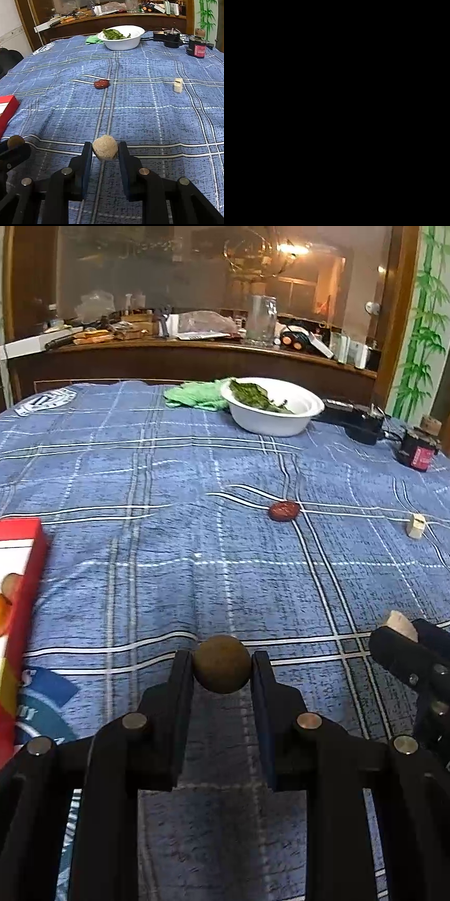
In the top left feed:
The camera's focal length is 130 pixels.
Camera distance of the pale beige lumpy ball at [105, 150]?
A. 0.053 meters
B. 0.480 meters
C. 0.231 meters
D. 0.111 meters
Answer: D
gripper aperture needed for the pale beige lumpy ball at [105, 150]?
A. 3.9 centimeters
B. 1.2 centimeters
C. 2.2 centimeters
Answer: C
